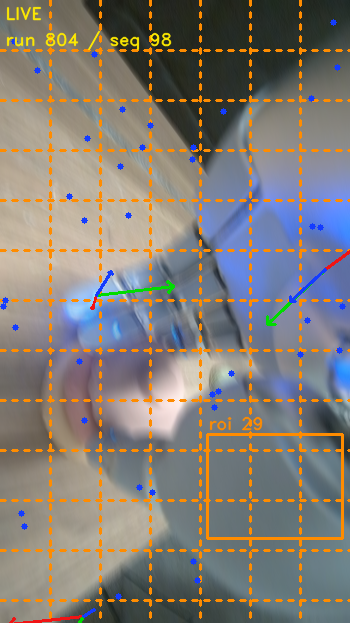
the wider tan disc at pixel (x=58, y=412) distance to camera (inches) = 5.1
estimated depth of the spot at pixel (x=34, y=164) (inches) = 7.6
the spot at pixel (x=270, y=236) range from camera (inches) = 2.5
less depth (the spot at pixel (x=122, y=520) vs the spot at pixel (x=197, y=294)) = spot at pixel (x=197, y=294)
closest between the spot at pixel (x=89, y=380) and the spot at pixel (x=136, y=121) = spot at pixel (x=89, y=380)
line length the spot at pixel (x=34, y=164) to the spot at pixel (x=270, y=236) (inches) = 8.7
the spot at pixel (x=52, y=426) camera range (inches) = 5.2
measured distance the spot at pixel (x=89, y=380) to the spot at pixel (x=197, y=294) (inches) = 3.1
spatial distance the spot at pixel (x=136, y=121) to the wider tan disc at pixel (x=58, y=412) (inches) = 18.2
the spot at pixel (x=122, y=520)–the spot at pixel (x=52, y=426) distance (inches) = 3.7
